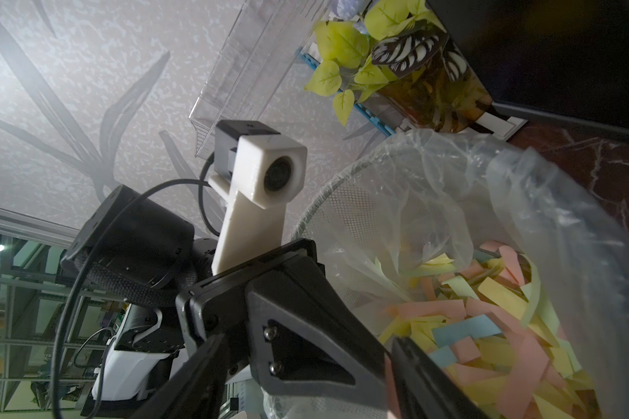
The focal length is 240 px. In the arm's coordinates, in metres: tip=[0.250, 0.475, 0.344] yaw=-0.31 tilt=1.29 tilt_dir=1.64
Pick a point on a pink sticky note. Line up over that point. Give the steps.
Pink sticky note: pixel (514, 397)
Where the gripper would land: (340, 350)
Gap right in the image ≈ -0.008 m (measured parallel to the ground, though from here the point appears right of the landing spot)
Gap up in the image ≈ -0.013 m
Image right, in the arm's axes = (cos(yaw), sin(yaw)) = (cos(-0.31), sin(-0.31)) = (0.952, -0.305)
Image up, in the arm's axes = (-sin(yaw), cos(yaw)) = (0.305, 0.952)
Move = gap right × image right + gap up × image up = -0.008 × (0.952, -0.305) + (-0.013) × (0.305, 0.952) = (-0.012, -0.010) m
Goal = tip + move = (0.250, 0.475) + (-0.012, -0.010) = (0.238, 0.465) m
Distance to move = √((-0.012)² + (-0.010)²) = 0.016 m
Lined up before moving (within 0.02 m)? 0.016 < 0.02, so yes
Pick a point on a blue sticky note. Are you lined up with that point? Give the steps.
Blue sticky note: pixel (477, 328)
Where the gripper would land: (340, 350)
Gap right in the image ≈ -0.017 m (measured parallel to the ground, though from here the point appears right of the landing spot)
Gap up in the image ≈ 0.045 m
Image right, in the arm's axes = (cos(yaw), sin(yaw)) = (cos(-0.31), sin(-0.31)) = (0.952, -0.305)
Image up, in the arm's axes = (-sin(yaw), cos(yaw)) = (0.305, 0.952)
Move = gap right × image right + gap up × image up = -0.017 × (0.952, -0.305) + 0.045 × (0.305, 0.952) = (-0.002, 0.048) m
Goal = tip + move = (0.250, 0.475) + (-0.002, 0.048) = (0.248, 0.523) m
Distance to move = √((-0.002)² + 0.048²) = 0.048 m
Lined up (within 0.02 m)? 0.048 ≥ 0.02, so no
